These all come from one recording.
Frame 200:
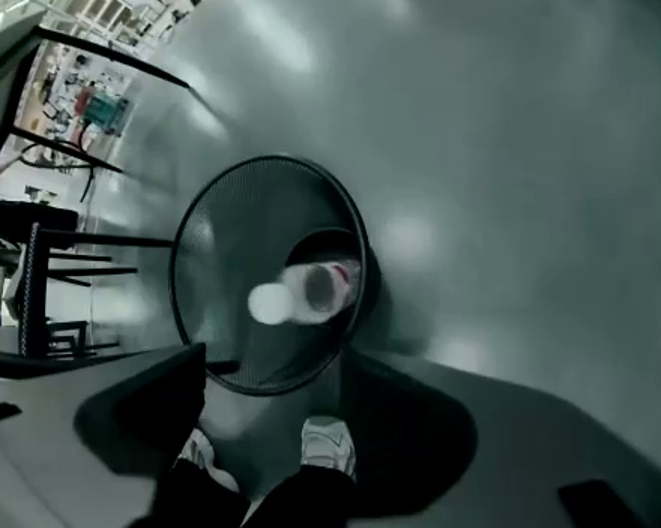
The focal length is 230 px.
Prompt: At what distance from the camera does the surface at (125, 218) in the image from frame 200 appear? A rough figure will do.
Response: 81 cm

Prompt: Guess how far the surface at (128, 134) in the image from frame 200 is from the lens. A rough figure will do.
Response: 97 cm

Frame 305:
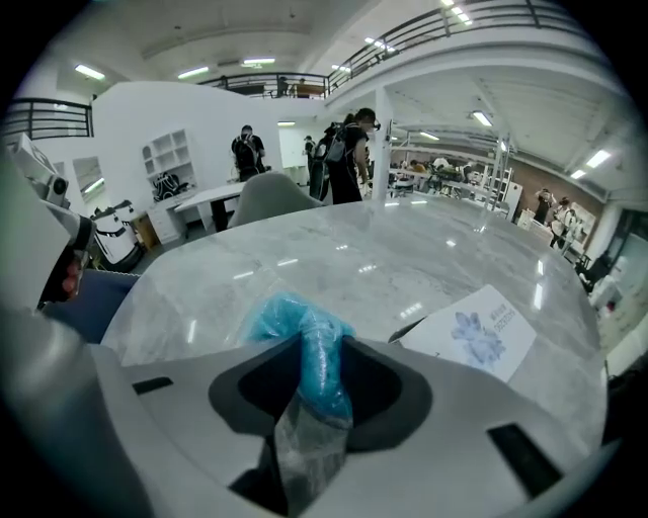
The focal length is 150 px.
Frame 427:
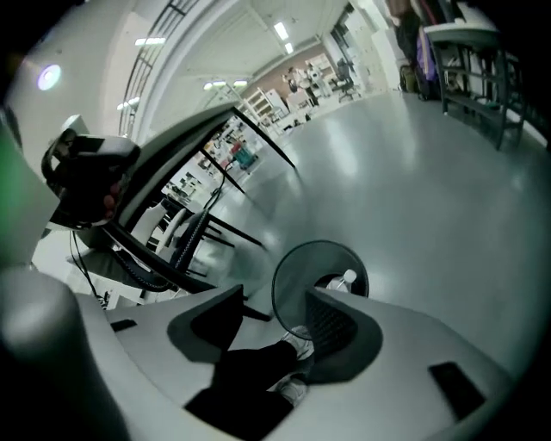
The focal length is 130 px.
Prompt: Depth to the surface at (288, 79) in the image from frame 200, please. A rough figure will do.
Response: 52 cm

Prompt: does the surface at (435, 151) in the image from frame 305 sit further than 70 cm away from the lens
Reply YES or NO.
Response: YES

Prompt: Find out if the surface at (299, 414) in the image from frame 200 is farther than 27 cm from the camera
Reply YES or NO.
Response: YES

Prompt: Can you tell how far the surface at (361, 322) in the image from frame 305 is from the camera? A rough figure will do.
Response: 13 cm

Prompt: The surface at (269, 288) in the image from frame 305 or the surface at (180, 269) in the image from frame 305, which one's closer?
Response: The surface at (269, 288) in the image from frame 305

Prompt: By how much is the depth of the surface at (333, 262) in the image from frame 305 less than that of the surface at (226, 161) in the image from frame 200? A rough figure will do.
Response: 37 cm

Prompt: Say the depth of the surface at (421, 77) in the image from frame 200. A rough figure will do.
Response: 40 cm

